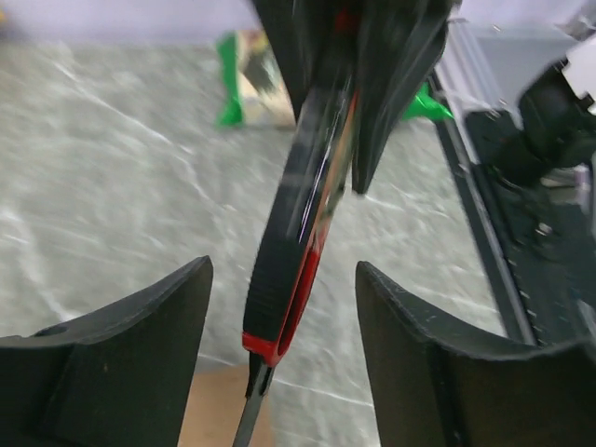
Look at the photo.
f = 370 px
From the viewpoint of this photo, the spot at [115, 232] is 380 mm away.
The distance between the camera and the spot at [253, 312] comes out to 124 mm.
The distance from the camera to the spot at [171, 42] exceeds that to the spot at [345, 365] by 155 mm.
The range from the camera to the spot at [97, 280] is 358 mm.
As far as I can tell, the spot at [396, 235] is 417 mm from the camera.
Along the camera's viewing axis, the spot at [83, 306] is 346 mm out.
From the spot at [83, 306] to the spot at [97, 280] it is 27 mm.
